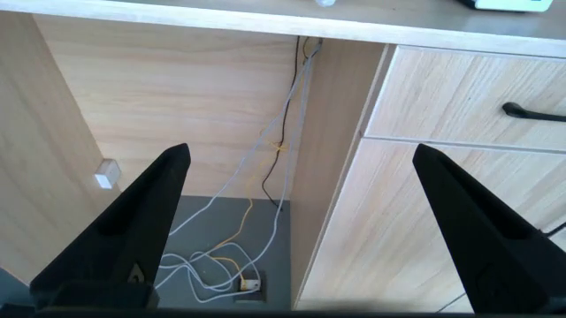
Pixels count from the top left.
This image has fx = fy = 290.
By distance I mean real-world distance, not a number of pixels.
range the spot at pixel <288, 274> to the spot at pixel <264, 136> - 22.2 inches
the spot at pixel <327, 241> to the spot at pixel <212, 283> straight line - 29.7 inches
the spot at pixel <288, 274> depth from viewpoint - 48.4 inches
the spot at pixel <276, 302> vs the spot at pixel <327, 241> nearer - the spot at pixel <327, 241>
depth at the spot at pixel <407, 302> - 34.5 inches
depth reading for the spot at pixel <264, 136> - 44.8 inches
